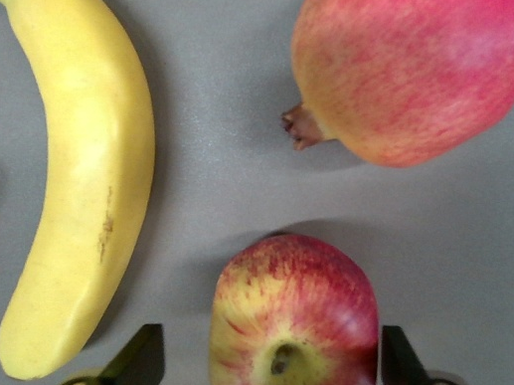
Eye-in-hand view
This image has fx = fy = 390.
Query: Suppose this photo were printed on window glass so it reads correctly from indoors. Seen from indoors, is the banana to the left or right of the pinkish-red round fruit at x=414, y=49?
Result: left
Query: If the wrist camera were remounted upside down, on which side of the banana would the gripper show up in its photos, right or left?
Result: left
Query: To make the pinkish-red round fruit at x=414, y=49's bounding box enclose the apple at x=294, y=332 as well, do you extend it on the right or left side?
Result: left
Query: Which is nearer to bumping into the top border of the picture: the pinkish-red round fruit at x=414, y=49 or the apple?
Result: the pinkish-red round fruit
